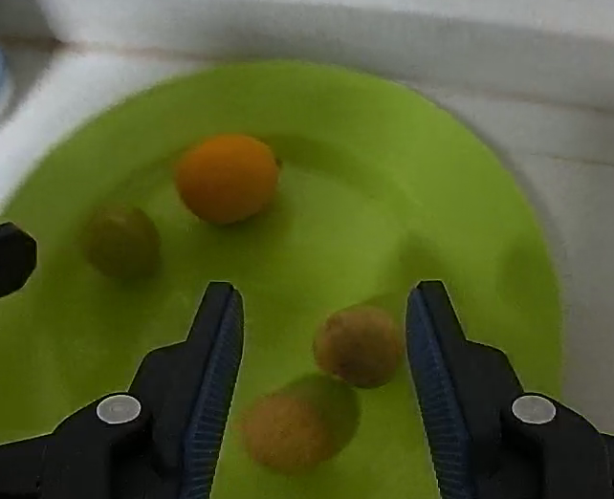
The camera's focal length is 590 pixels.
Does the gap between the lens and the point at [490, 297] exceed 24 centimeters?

nope

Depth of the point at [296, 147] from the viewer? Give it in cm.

23.3 centimeters

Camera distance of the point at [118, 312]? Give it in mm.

216 millimeters

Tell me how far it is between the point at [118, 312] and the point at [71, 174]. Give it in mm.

63 millimeters

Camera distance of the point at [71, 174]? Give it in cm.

23.3 centimeters

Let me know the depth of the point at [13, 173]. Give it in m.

0.262 meters

